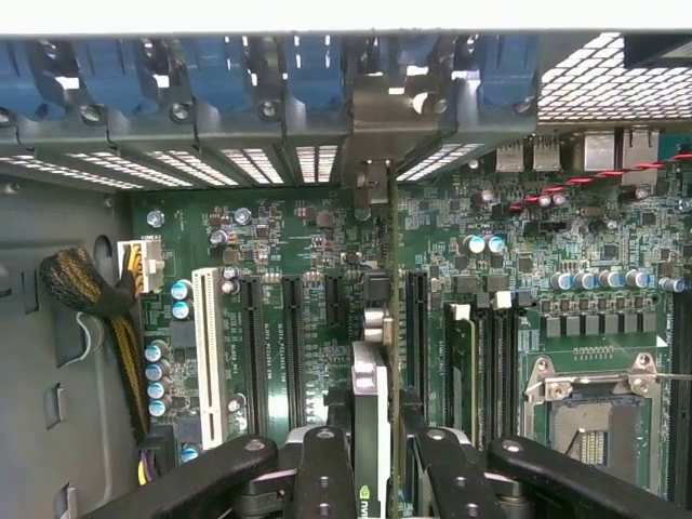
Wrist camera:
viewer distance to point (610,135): 0.19 metres
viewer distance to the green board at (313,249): 0.21 metres
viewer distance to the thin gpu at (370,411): 0.13 metres
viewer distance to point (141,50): 0.09 metres
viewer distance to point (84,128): 0.10 metres
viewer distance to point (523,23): 0.06 metres
